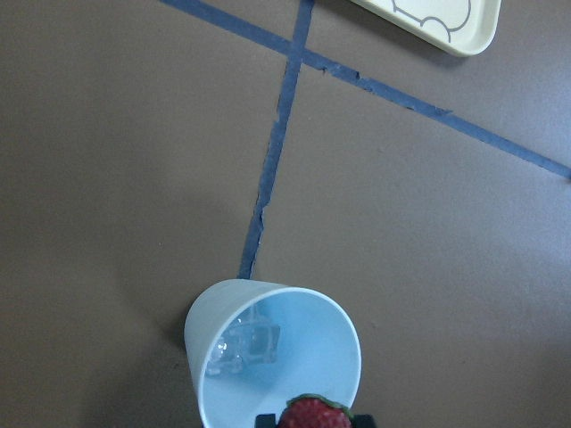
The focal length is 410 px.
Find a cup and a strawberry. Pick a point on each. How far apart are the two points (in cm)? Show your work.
Cup: pixel (316, 360), depth ~ 21.4 cm
Strawberry: pixel (310, 410), depth ~ 15.4 cm
Gap across the image ~ 0.7 cm
Depth gap = 21.4 - 15.4 = 6.0 cm
Distance = sqrt(gap across the image**2 + depth gap**2) = sqrt(0.7**2 + 6.0**2) = 6.0 cm
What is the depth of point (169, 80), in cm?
23.4
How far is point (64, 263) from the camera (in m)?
0.216
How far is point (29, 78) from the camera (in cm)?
20.6
